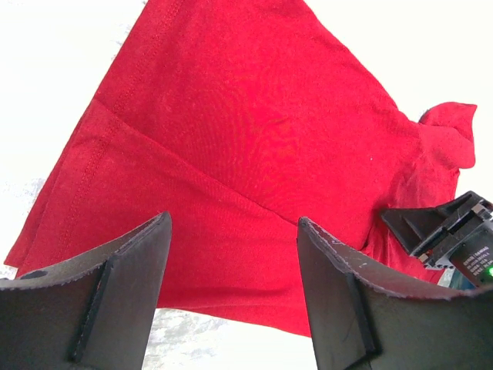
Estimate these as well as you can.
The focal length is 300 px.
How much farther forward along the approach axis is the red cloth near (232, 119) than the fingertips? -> Around 16.3 centimeters.
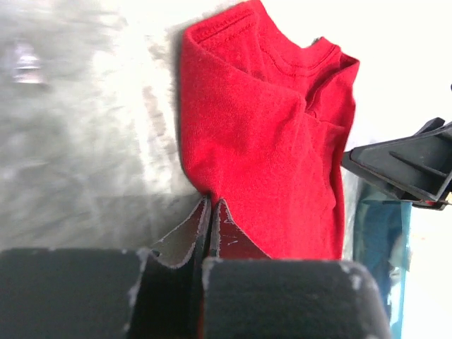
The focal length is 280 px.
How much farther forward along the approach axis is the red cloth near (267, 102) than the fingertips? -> Around 5.9 centimeters.
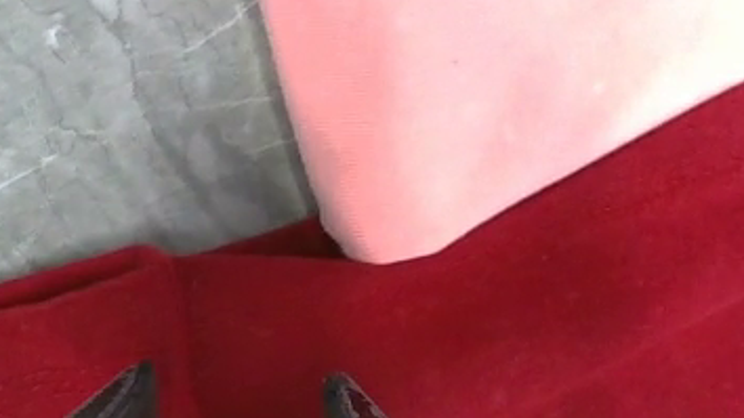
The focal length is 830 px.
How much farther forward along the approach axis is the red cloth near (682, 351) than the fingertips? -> Around 3.3 centimeters.
